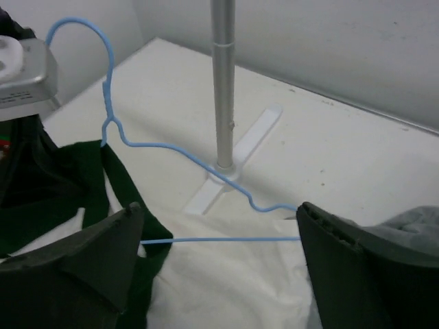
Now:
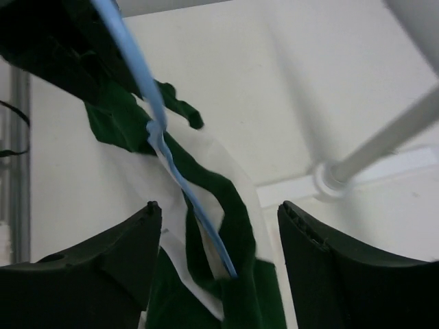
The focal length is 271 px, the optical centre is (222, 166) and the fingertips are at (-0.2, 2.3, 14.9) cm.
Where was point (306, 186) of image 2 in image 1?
[211, 188]
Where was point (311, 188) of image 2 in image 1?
[216, 186]
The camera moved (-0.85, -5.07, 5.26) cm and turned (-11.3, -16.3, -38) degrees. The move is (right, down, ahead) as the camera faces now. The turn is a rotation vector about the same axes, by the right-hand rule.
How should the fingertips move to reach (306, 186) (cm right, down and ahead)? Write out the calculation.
Match in image 1: (211, 188)
Lens distortion: small
With the camera's turn undone = (211, 188) rotated by (11.3, 16.3, 38) degrees = (290, 151)
Disparity in y = 151 − 186 = -35 px
Pixels from centre = 151 − 166 = -15 px
Depth = (focal length × move down − pixels from centre × move ahead) ÷ disparity = (271 × (-5.07) − (-15) × 5.26) ÷ (-35) = (-1373.97 − (-78.9)) ÷ (-35) = -1295.07 ÷ (-35) = 37.0 cm
Right of the camera = (x − centre x) × depth ÷ focal length = (306 − 222) × 37.0 ÷ 271 = 11.5 cm
Down from the camera = (y − centre y) × depth ÷ focal length = (186 − 166) × 37.0 ÷ 271 = 2.7 cm
Offset = (right, down, depth) − fingertips = (11.5, 2.7, 37.0) − (-0.2, 2.3, 14.9) = (11.7, 0.4, 22.1) cm
Between the fingers? no
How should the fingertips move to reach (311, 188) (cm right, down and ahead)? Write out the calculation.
Match in image 1: (216, 186)
Lens distortion: small
With the camera's turn undone = (216, 186) rotated by (11.3, 16.3, 38) degrees = (295, 153)
Disparity in y = 153 − 188 = -35 px
Pixels from centre = 153 − 166 = -13 px
Depth = (focal length × move down − pixels from centre × move ahead) ÷ disparity = (271 × (-5.07) − (-13) × 5.26) ÷ (-35) = (-1373.97 − (-68.38)) ÷ (-35) = -1305.59 ÷ (-35) = 37.3 cm
Right of the camera = (x − centre x) × depth ÷ focal length = (311 − 222) × 37.3 ÷ 271 = 12.2 cm
Down from the camera = (y − centre y) × depth ÷ focal length = (188 − 166) × 37.3 ÷ 271 = 3.0 cm
Offset = (right, down, depth) − fingertips = (12.2, 3.0, 37.3) − (-0.2, 2.3, 14.9) = (12.4, 0.7, 22.4) cm
Between the fingers? no
